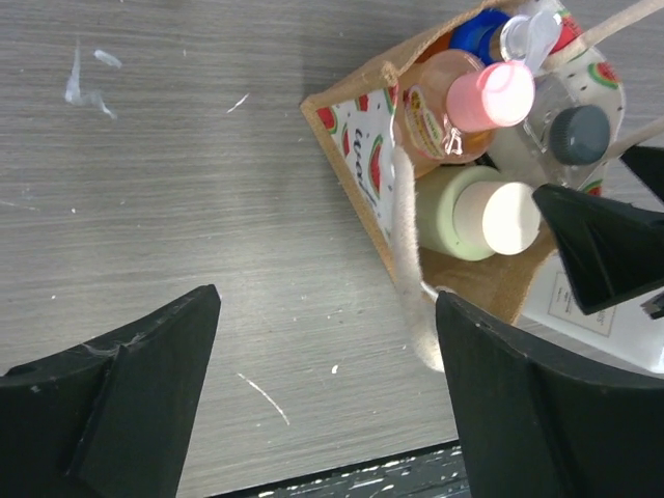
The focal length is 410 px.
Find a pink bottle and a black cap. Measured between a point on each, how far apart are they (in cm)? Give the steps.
Pink bottle: pixel (458, 99), depth ≈ 20.2 cm
Black cap: pixel (579, 135), depth ≈ 23.6 cm
Offset across the image ≈ 8.3 cm
Depth offset = 23.6 - 20.2 = 3.4 cm
Straight-line distance = √(offset across the image² + depth offset²) = √(8.3² + 3.4²) = 9.0 cm
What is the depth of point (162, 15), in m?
0.319
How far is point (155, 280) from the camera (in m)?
0.350
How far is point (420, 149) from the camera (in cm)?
24.5
